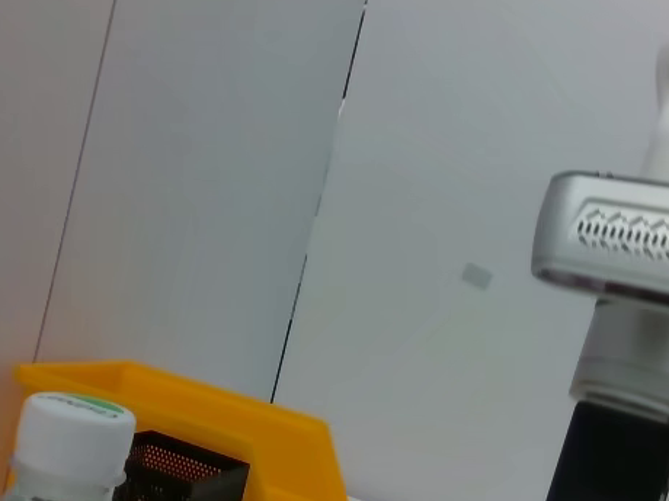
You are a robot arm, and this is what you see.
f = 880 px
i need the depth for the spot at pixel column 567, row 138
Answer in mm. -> 951 millimetres.
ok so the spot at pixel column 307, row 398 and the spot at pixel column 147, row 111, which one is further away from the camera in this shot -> The spot at pixel column 307, row 398.
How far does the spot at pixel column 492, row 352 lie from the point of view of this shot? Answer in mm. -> 952 millimetres.
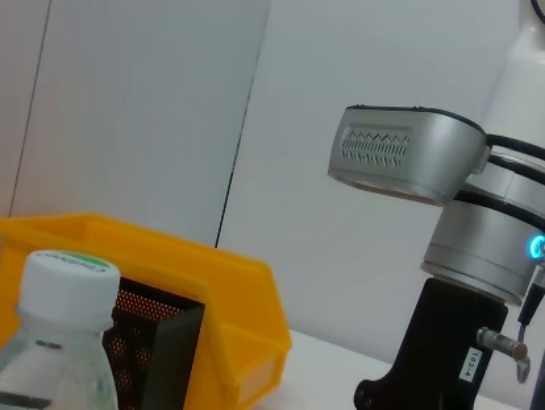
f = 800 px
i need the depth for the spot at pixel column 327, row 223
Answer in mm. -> 1007 millimetres.
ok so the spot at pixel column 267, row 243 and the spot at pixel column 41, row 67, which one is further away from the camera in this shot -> The spot at pixel column 267, row 243.
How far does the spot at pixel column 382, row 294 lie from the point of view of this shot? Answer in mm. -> 981 millimetres.
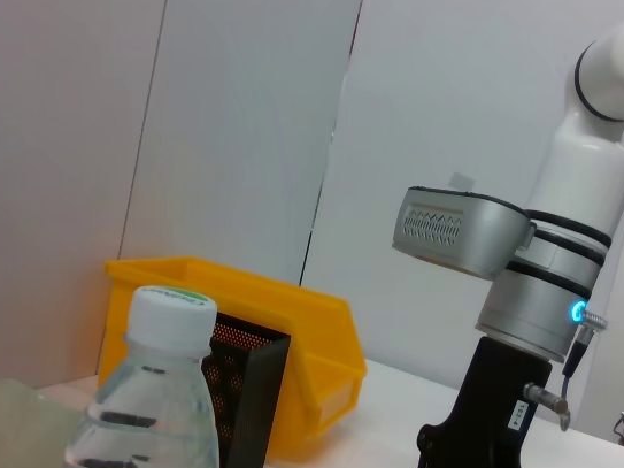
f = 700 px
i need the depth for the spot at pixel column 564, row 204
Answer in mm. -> 459 millimetres.
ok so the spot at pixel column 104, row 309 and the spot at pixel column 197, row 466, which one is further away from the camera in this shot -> The spot at pixel column 104, row 309.
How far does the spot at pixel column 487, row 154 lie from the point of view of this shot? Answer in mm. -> 949 millimetres.
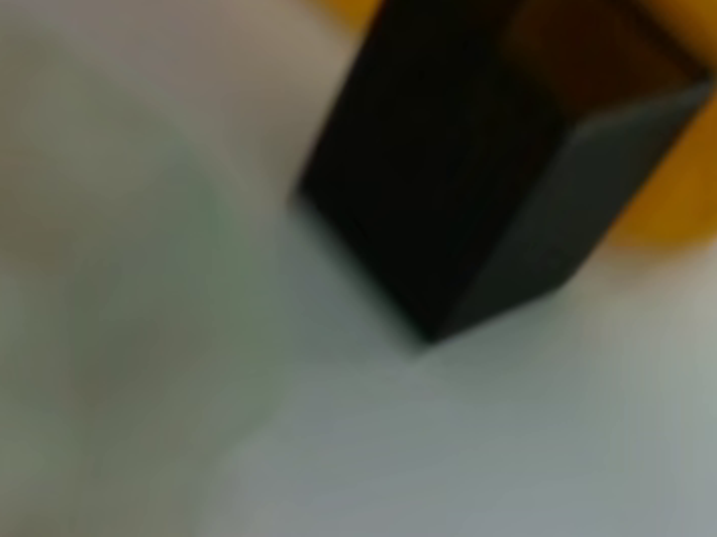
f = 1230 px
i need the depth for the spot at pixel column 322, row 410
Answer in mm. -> 363 millimetres.
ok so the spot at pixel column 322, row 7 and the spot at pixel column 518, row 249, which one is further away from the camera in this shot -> The spot at pixel column 322, row 7.
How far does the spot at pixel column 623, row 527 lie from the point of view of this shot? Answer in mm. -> 373 millimetres.
